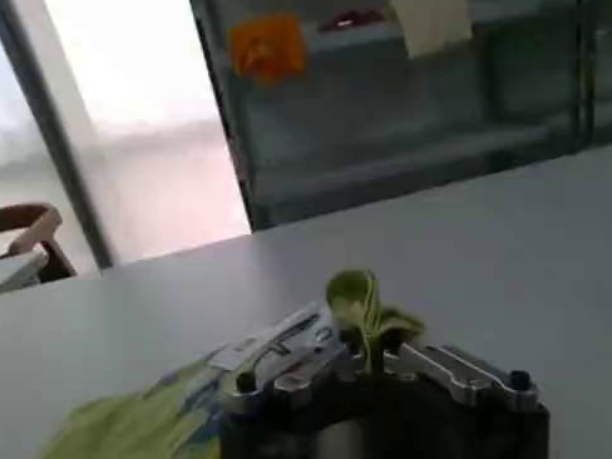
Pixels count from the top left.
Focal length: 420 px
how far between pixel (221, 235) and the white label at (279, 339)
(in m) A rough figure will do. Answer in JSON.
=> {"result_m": 1.5}
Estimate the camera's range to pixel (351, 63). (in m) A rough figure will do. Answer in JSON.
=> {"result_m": 1.4}
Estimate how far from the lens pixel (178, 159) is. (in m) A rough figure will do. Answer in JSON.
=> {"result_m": 1.7}
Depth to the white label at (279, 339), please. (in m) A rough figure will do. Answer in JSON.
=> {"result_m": 0.3}
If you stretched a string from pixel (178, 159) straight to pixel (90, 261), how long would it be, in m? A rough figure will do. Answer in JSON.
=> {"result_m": 0.6}
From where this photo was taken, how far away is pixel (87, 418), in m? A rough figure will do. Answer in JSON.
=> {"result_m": 0.3}
